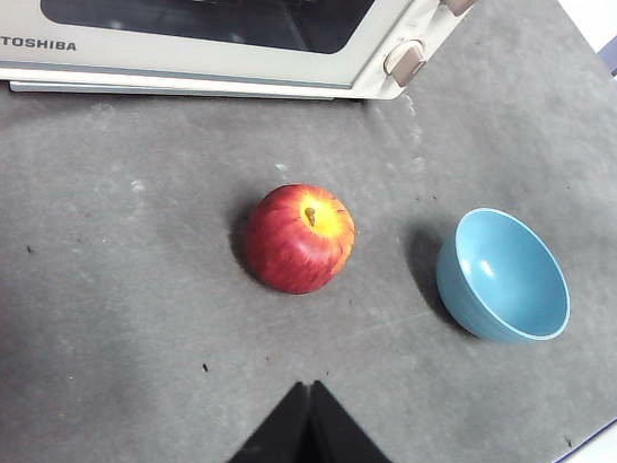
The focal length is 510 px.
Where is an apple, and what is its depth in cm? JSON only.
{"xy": [299, 237], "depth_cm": 32.7}
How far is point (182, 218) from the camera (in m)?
0.366
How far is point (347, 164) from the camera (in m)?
0.483
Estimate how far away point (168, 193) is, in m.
0.370
